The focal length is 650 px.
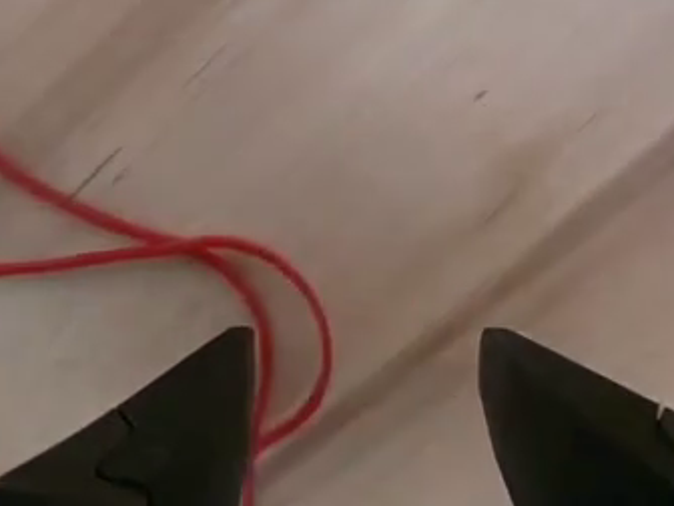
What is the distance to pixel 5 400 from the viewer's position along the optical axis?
0.360ft

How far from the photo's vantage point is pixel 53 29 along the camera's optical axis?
101 millimetres

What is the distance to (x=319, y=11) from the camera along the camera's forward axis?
0.347 feet

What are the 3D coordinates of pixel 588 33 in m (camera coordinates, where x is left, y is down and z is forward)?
(-0.043, -0.038, 0.112)

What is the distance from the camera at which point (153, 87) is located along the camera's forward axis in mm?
104

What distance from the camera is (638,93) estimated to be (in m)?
0.115

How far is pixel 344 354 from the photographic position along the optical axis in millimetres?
116

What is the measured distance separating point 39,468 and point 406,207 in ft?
0.235

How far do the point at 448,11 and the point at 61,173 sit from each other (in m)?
0.069

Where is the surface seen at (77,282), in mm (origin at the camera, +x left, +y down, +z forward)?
(44, 5, 108)

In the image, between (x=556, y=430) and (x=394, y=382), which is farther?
(x=394, y=382)

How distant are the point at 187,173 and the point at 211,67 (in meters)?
0.018

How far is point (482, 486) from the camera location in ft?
0.407

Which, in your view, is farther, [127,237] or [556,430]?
[127,237]

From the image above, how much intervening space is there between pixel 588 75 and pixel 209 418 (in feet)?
0.280

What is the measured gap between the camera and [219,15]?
0.340ft
